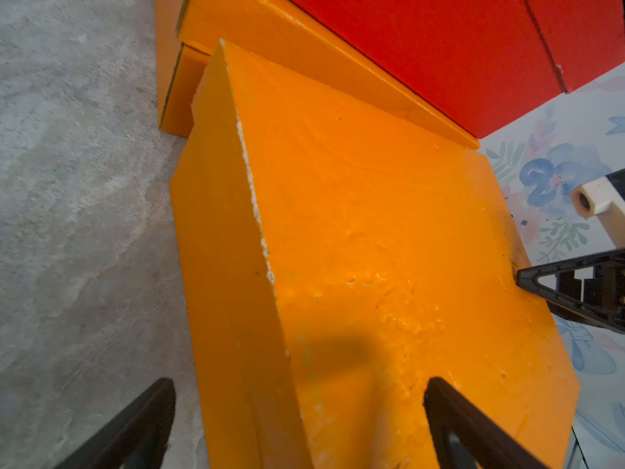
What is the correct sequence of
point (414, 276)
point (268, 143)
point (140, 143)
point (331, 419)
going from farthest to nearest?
point (140, 143) → point (414, 276) → point (268, 143) → point (331, 419)

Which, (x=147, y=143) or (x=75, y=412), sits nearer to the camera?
(x=75, y=412)

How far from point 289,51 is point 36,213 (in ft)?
0.54

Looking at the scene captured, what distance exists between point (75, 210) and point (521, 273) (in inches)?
14.02

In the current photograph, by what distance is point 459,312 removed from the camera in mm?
165

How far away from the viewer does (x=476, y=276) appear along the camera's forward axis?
19.9 centimetres

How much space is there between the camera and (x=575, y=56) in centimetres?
21.9

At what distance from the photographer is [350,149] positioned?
0.14m

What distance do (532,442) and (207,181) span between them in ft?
0.81

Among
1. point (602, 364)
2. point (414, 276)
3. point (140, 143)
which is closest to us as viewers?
point (414, 276)

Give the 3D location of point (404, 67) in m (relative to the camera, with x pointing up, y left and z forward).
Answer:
(0.114, -0.066, 0.196)

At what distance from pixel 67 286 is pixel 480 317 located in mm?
251

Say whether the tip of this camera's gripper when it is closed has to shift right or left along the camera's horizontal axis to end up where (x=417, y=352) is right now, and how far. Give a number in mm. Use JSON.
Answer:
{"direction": "right", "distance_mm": 53}

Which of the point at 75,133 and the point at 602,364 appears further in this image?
the point at 602,364

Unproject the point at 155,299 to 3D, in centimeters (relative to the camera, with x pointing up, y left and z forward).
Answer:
(-3.9, 9.9, 16.1)

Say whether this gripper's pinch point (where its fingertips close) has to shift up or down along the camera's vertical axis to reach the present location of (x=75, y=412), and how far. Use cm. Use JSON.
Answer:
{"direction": "down", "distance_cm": 3.2}

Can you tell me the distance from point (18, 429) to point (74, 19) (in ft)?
0.78

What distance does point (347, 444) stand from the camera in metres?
0.09

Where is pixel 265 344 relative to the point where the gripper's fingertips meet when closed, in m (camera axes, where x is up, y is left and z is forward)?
(0.015, 0.014, 0.000)

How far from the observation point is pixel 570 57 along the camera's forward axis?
8.63 inches

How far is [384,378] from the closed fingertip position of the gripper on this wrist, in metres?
0.04

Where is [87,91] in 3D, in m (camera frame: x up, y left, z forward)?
(0.090, 0.151, 0.172)

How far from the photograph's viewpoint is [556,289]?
281 millimetres

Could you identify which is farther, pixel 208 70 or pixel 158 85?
pixel 158 85

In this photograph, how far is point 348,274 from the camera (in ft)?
0.37

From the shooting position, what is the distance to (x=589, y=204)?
11.65 inches

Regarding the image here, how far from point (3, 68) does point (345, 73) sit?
205 mm
